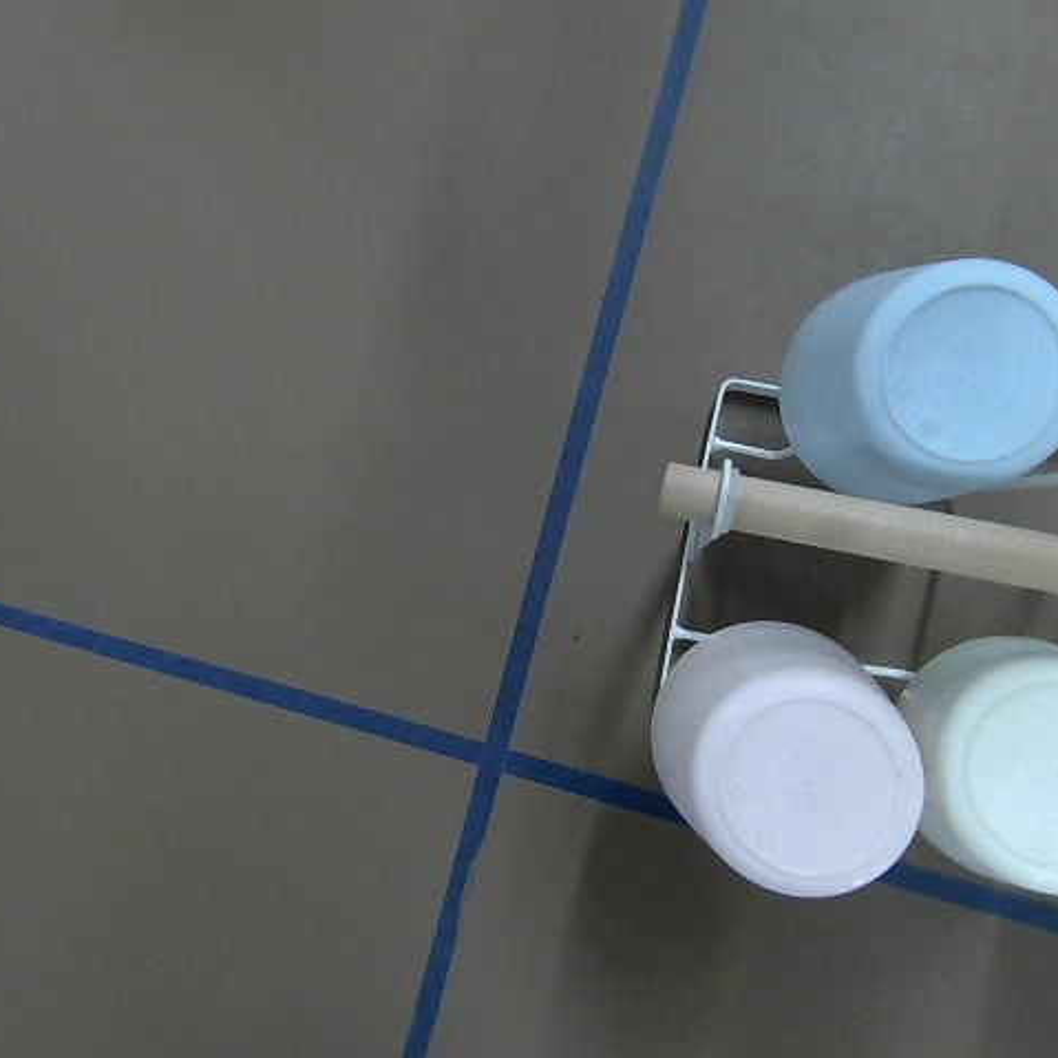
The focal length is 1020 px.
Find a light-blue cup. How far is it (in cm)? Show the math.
Position in the image: (933, 381)
Edge pixels: (910, 267), (960, 494)
Apparent size = √((960 - 910)² + (494 - 267)²) = 232 px
Real size ≈ 5.9 cm
Depth = focal length · real size / apparent size = 1020 · 5.9 / 232 = 25.9 cm
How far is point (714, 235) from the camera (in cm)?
42.8
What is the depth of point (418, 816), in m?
0.426
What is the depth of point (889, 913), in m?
0.395
